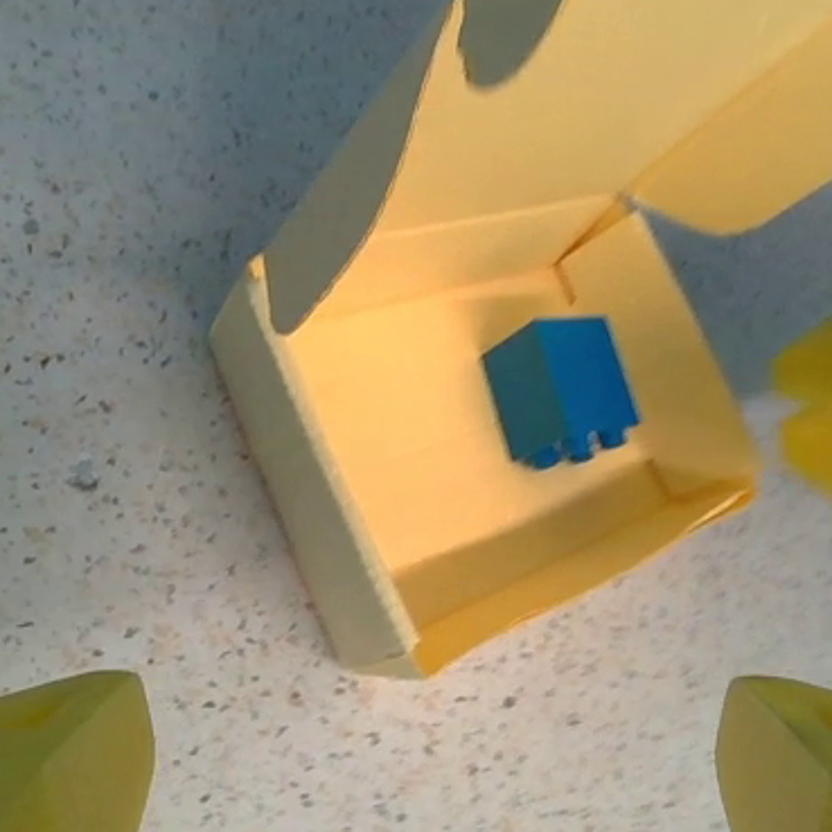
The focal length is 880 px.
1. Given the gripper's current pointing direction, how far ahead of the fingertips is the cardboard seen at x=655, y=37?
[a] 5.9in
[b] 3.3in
a
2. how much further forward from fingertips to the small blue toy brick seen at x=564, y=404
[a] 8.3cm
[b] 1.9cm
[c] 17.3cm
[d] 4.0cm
c
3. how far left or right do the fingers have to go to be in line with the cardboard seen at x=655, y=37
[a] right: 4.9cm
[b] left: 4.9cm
a
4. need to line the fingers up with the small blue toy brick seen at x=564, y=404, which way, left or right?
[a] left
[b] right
b
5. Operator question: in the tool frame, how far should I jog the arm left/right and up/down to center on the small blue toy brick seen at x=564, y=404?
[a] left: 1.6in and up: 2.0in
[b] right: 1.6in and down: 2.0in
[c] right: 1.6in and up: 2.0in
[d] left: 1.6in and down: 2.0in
b
